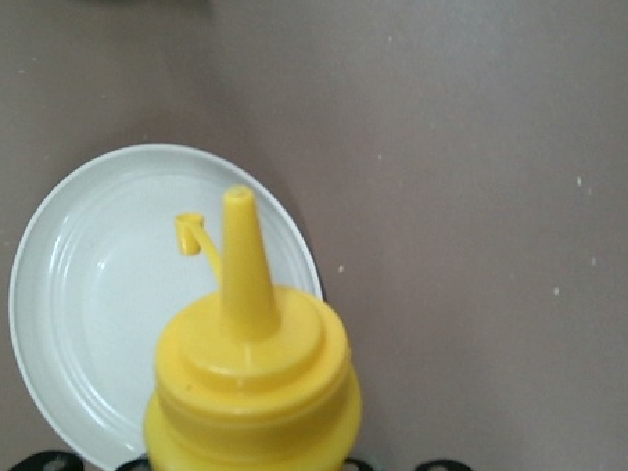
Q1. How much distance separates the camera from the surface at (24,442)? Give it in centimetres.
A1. About 36.1 centimetres from the camera.

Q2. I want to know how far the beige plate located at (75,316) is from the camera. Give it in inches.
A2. 13.4 inches.

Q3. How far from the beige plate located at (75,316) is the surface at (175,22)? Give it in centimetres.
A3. Best guess: 19.5 centimetres.

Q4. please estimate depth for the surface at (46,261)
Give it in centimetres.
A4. I'd say 33.5 centimetres.

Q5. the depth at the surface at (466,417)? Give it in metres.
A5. I'd estimate 0.291 metres.

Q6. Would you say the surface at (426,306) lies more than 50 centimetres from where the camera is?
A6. no

